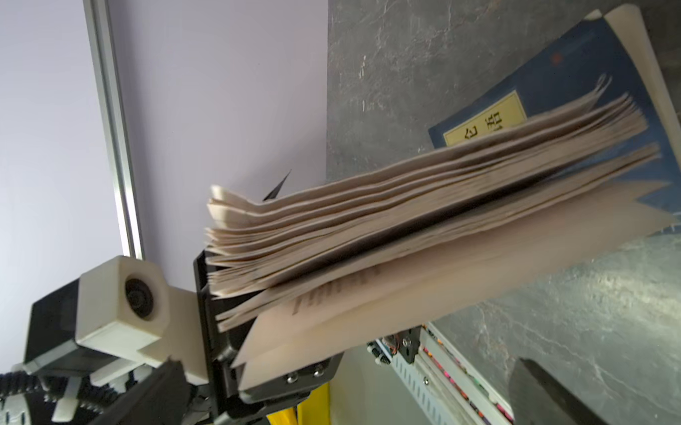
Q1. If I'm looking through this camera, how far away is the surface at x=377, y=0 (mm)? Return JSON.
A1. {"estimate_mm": 459}

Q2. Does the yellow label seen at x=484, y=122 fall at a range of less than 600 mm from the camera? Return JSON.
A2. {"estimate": true}

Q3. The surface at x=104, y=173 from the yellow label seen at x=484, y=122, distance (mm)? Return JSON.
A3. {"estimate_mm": 638}

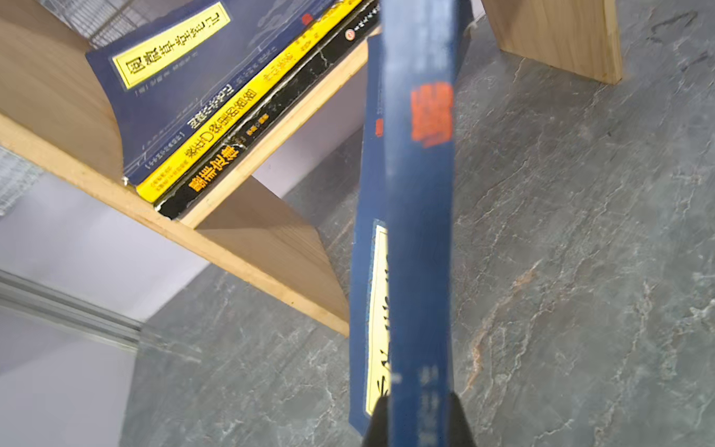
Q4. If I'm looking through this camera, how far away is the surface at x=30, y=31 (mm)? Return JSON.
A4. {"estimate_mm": 295}

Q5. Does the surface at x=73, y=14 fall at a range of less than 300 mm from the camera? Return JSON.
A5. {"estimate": false}

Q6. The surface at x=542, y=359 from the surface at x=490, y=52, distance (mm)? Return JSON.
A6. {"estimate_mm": 421}

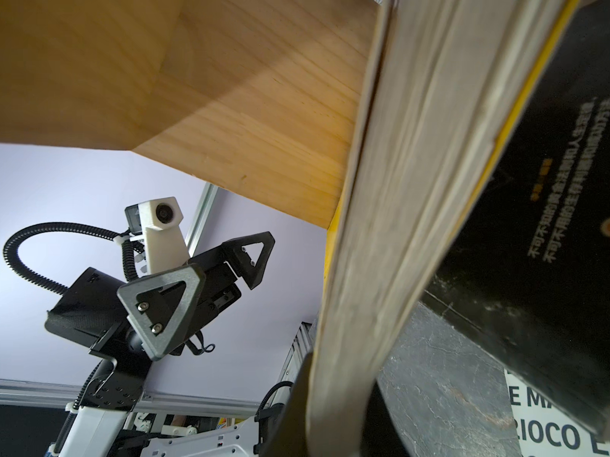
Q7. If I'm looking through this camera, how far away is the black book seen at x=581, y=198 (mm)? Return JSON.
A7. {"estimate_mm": 82}

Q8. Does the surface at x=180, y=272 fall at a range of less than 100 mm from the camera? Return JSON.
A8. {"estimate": false}

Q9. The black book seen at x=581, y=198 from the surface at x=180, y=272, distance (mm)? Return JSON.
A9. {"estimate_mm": 247}

